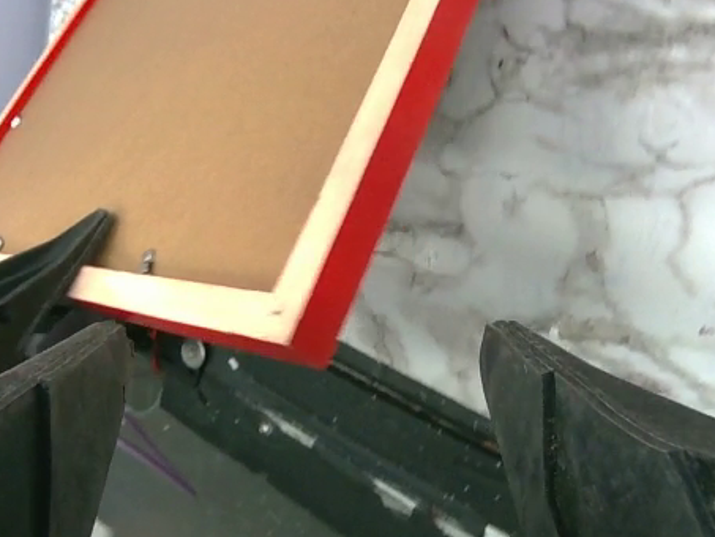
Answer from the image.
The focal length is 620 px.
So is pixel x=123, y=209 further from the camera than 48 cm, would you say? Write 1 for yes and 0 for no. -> 0
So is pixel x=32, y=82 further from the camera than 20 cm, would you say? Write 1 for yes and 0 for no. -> 1
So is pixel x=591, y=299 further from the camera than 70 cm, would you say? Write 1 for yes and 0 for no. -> 0
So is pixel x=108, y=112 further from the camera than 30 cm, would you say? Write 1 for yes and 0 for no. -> 1
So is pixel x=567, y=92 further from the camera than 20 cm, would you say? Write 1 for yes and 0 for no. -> 1
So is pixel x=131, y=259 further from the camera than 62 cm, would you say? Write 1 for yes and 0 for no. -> 0
